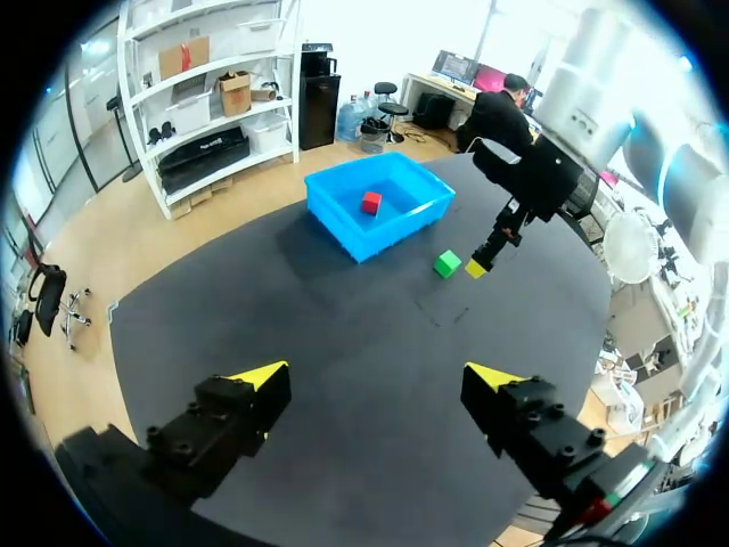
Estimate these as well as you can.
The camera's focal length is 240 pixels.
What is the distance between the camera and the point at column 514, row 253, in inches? Close to 18.2 in.
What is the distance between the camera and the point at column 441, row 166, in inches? Close to 23.8 in.
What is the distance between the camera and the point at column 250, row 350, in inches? Close to 10.7 in.
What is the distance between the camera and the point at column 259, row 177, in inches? Close to 61.0 in.
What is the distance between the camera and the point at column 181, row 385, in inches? Close to 8.5 in.
